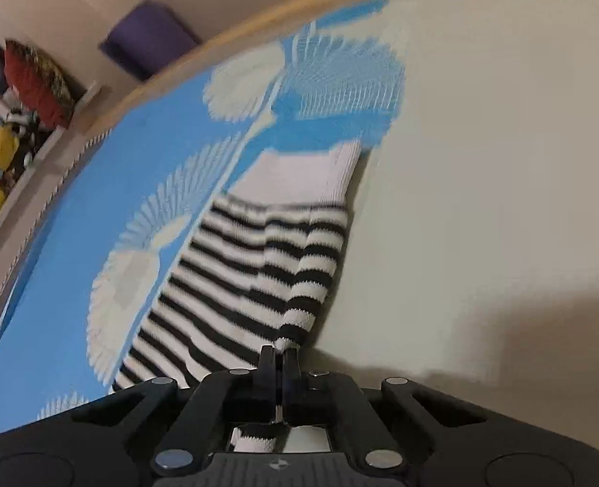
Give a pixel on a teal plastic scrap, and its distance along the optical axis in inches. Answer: I can't find the teal plastic scrap in this picture.
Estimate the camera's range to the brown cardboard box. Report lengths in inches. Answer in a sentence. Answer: I can't answer that: there isn't a brown cardboard box in the photo.
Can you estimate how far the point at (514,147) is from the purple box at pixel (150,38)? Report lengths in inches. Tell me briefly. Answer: Somewhere around 40.0 inches.
